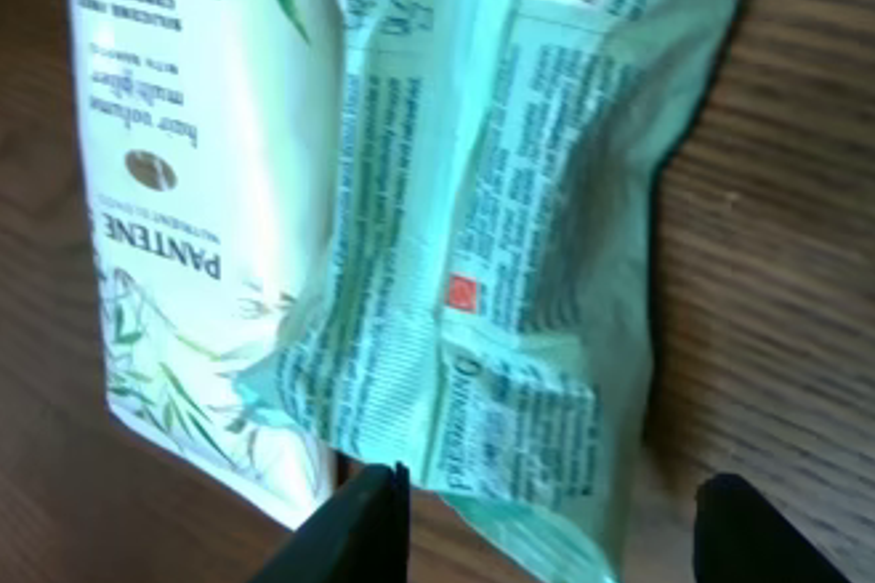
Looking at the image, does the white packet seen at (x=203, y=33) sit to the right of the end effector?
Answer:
Nope.
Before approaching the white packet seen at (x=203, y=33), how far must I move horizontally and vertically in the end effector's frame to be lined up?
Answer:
Shift 6 centimeters to the left and 4 centimeters up.
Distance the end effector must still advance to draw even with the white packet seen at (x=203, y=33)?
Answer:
About 8 centimeters along the axis.
